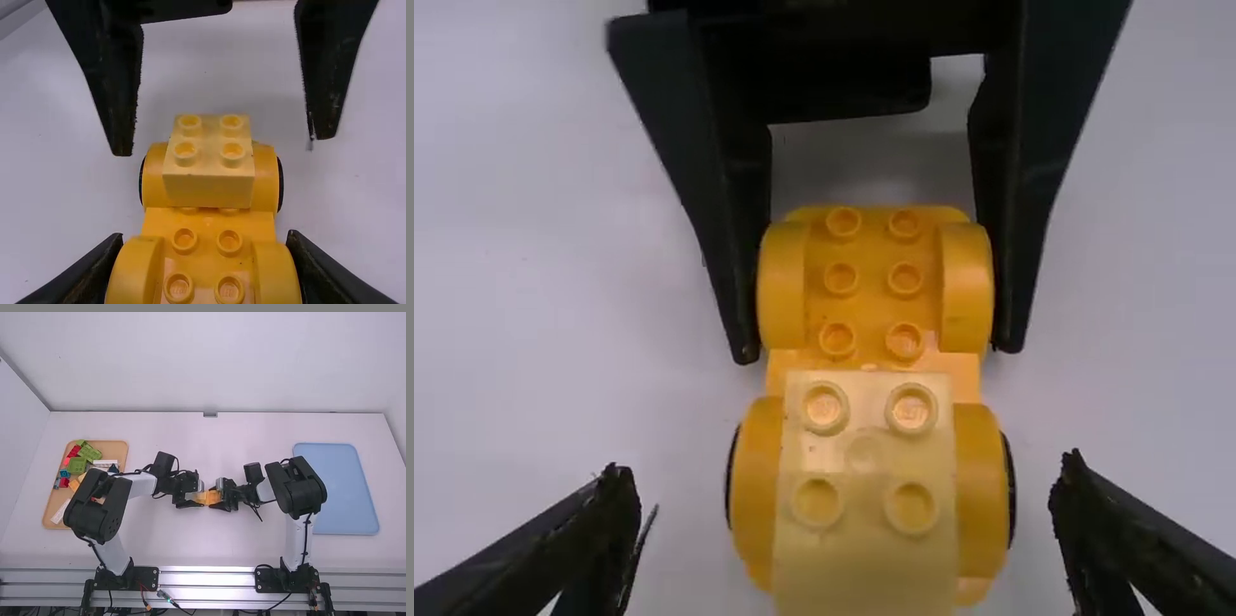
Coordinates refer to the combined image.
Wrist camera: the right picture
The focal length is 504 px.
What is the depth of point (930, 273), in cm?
12.5
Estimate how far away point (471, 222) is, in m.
0.171
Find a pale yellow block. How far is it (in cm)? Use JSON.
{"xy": [868, 494], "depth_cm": 9.3}
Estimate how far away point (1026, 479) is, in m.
0.129
